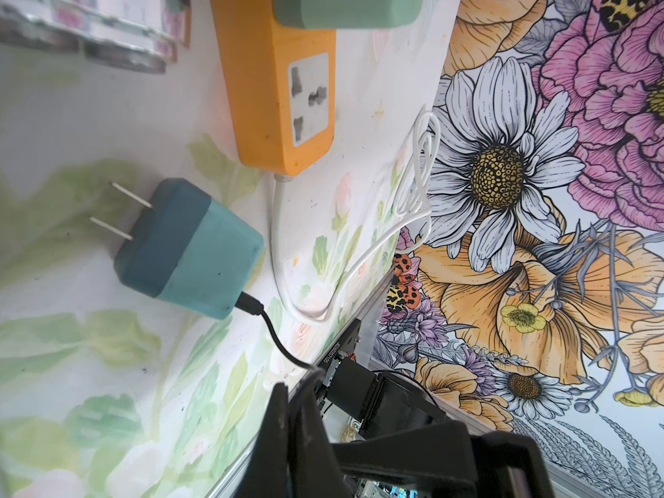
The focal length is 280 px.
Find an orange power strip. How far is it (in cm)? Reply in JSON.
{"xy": [274, 86], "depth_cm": 11.3}
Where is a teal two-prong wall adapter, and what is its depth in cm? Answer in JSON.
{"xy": [189, 250], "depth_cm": 11.3}
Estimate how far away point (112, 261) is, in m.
0.110
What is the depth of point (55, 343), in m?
0.102
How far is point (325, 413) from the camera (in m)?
0.458
